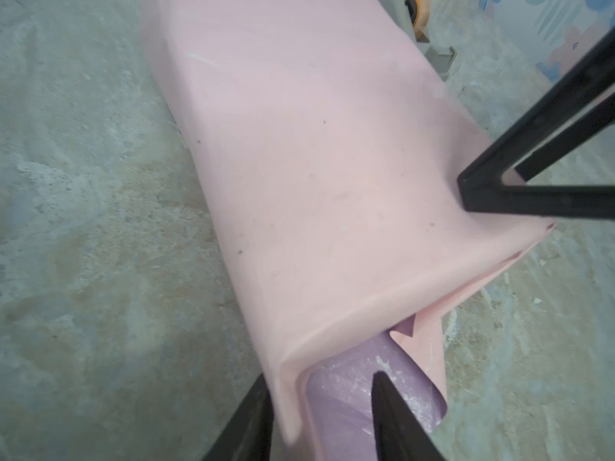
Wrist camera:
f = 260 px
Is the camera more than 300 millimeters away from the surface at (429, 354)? nope
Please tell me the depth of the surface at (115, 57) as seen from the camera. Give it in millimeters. 205 millimeters
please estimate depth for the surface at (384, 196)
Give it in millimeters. 98 millimeters
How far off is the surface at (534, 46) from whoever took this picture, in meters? 0.482 meters
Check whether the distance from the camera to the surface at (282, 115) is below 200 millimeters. yep
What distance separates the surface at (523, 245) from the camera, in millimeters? 107 millimeters
